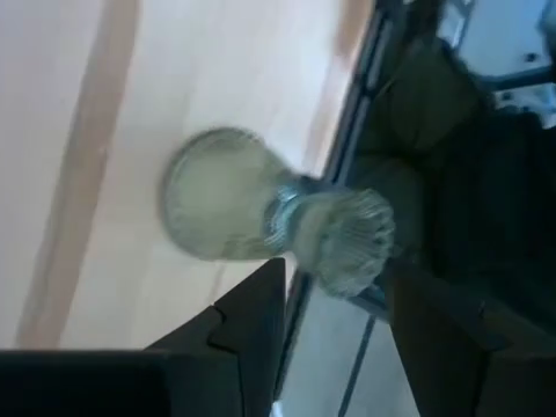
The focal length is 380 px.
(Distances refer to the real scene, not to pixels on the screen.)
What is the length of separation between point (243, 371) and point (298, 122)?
0.18 meters

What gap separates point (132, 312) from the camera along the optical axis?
18.6 centimetres

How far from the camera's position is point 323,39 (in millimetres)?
218

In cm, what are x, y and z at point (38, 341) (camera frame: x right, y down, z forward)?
(-10.0, 5.6, 16.3)

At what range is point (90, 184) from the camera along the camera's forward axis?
16.2cm

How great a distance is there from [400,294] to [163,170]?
0.418 feet

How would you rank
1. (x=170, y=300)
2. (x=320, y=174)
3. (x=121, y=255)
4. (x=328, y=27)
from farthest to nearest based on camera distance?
(x=320, y=174) → (x=328, y=27) → (x=170, y=300) → (x=121, y=255)

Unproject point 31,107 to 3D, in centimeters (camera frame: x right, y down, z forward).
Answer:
(-9.0, -3.7, 14.3)

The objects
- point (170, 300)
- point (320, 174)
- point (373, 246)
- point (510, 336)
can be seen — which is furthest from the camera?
point (320, 174)

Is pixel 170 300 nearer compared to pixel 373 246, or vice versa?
pixel 373 246

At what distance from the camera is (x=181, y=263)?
196 millimetres

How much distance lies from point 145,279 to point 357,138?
6.36 inches

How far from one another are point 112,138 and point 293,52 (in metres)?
0.11

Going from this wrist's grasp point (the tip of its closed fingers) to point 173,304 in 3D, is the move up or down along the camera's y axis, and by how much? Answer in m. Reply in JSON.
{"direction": "down", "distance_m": 0.030}

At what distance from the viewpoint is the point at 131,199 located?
0.17 metres

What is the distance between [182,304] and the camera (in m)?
0.20

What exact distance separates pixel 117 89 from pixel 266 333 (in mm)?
128

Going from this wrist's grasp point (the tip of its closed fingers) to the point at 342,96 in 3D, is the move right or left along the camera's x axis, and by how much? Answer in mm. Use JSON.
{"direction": "right", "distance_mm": 24}

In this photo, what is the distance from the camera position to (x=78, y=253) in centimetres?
16.4

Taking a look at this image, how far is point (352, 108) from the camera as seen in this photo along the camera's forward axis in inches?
9.73

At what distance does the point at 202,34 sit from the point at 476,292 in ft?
1.77

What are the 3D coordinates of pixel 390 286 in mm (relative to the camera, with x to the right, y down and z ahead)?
(30, 21, 98)

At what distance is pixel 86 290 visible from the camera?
17.0cm

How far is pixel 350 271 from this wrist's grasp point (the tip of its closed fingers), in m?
0.01

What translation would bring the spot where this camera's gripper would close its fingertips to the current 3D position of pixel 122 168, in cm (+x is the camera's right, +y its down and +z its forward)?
(-8.5, -3.7, 5.9)

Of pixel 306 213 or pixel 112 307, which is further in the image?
pixel 112 307

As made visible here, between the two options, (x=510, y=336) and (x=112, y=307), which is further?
(x=112, y=307)
